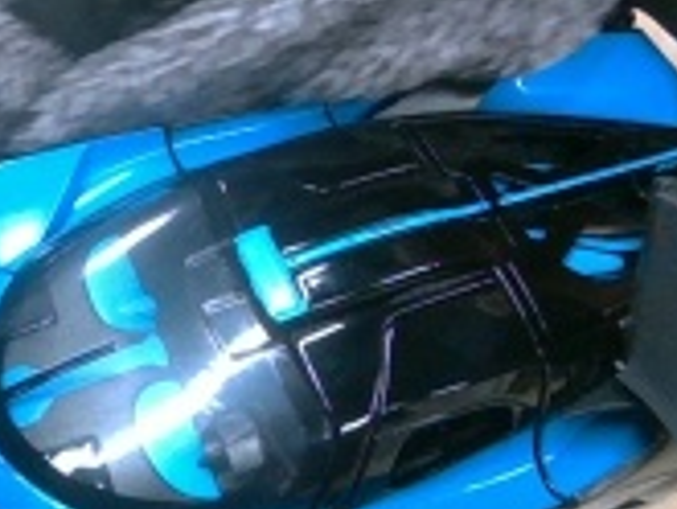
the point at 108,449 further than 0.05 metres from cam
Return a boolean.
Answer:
true
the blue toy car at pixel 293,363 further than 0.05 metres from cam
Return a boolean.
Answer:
true
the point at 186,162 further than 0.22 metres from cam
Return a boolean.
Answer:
false
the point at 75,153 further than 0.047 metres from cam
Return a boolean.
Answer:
true
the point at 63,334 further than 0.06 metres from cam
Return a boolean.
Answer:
true
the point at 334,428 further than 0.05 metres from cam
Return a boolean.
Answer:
true
